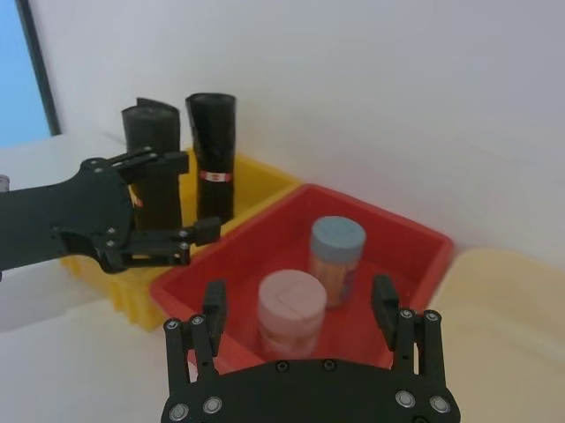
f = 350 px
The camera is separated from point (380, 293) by 16.0 centimeters.
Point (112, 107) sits 64.3 centimeters from the camera.
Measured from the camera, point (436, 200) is 34.2 centimeters away.
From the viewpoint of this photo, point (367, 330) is 31.9 centimeters away.
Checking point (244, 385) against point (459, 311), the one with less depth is point (244, 385).
